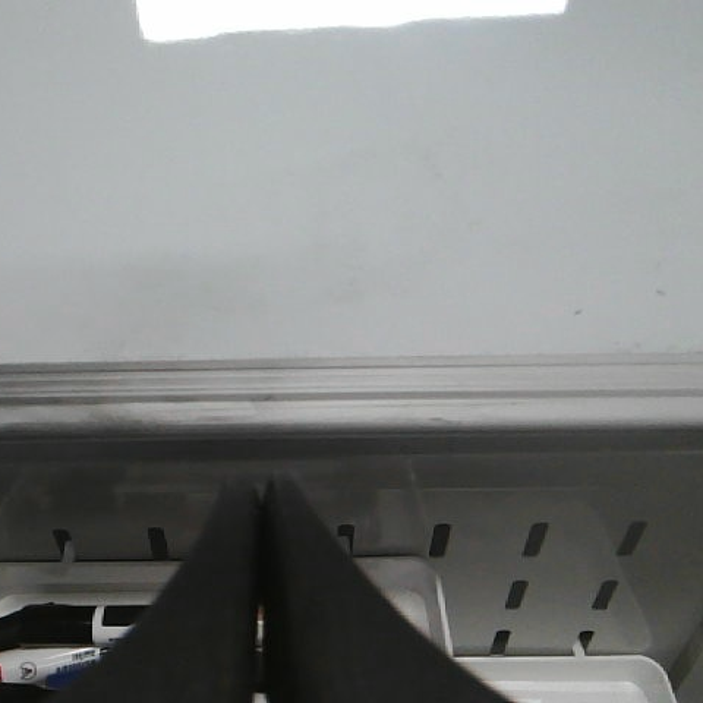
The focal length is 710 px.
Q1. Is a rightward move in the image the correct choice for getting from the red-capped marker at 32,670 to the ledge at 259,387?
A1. yes

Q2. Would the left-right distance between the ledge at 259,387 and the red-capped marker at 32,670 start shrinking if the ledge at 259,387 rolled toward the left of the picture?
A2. yes

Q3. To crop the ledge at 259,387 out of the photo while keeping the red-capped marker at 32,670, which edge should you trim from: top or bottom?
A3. top

